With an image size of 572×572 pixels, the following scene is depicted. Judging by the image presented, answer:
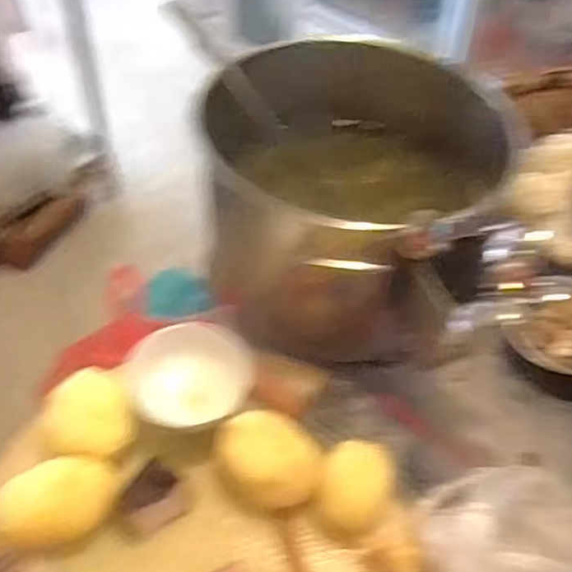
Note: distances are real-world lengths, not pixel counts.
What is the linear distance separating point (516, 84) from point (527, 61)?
91.9cm

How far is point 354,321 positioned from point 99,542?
13.79 inches

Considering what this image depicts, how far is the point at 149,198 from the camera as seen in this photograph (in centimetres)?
221.1

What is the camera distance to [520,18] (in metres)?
1.889

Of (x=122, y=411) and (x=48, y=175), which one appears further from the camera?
(x=48, y=175)

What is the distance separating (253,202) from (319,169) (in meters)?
0.177

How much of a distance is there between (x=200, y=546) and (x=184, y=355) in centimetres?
17.6

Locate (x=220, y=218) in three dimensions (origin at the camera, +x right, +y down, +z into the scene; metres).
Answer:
(-0.071, -0.073, 0.727)

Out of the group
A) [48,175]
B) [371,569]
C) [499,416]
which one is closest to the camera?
[371,569]

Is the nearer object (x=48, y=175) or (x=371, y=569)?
(x=371, y=569)

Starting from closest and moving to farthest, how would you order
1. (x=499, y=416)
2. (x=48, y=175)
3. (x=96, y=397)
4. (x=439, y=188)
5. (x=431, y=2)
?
(x=96, y=397)
(x=499, y=416)
(x=439, y=188)
(x=48, y=175)
(x=431, y=2)

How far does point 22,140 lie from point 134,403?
1.520 metres

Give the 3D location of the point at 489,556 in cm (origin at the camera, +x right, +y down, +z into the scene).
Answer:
(16.0, 21.3, 48.1)

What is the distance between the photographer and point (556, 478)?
2.070 feet

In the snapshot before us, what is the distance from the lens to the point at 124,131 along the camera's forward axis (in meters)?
2.412

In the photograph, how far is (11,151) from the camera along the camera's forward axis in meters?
1.881

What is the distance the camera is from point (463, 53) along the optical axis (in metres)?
2.006

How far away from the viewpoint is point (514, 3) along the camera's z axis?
1879 millimetres

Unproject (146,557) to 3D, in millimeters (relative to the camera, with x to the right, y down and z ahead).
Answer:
(-121, 234, 539)

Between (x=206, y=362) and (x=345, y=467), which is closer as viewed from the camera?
(x=345, y=467)

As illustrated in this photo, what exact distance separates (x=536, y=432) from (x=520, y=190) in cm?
48.8

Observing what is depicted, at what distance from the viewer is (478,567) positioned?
0.479 metres

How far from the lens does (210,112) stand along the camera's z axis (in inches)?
29.60
